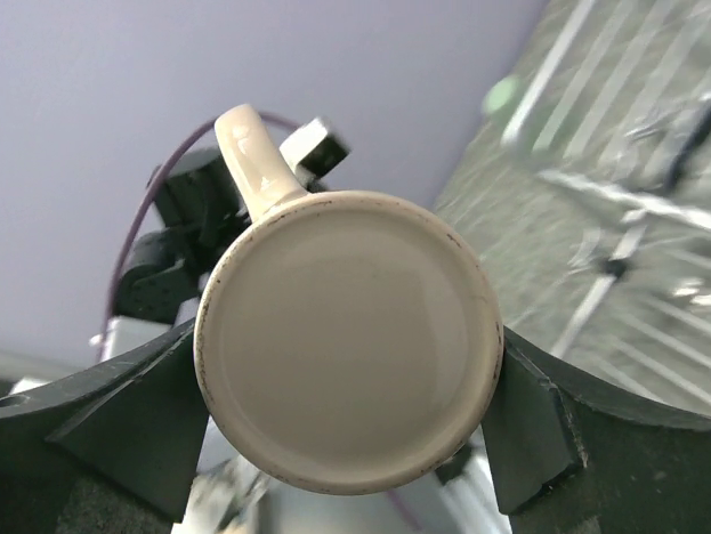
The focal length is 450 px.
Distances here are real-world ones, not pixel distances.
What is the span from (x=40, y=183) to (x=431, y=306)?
28.68 inches

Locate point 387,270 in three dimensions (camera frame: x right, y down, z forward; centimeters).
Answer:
(0.7, 0.1, 10.4)

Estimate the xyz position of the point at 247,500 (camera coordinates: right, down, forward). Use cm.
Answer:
(-24.2, 52.2, 99.8)

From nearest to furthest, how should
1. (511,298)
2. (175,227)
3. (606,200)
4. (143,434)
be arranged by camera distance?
(143,434)
(175,227)
(606,200)
(511,298)

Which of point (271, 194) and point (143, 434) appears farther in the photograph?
point (271, 194)

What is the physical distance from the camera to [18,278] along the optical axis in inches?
26.80

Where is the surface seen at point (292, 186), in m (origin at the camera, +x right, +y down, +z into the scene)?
(-0.019, -0.024, 0.133)

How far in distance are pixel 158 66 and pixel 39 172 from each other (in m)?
0.23

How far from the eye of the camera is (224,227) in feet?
1.32

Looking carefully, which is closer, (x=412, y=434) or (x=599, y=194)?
(x=412, y=434)

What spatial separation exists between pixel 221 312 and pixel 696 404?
0.43 m

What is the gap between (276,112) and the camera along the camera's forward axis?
0.71 m

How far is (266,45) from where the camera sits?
2.199 feet

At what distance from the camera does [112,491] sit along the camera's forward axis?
0.274 feet

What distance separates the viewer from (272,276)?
0.338 ft

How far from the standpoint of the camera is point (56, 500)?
6.9 cm

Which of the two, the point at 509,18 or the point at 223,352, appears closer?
the point at 223,352

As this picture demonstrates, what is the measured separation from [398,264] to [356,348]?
0.073 ft

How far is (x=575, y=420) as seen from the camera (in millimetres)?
73

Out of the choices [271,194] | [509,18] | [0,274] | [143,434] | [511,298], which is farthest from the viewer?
[509,18]

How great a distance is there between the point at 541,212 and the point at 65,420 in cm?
61.4

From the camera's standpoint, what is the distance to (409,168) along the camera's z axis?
2.648ft

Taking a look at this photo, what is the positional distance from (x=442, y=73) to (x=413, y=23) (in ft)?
0.31
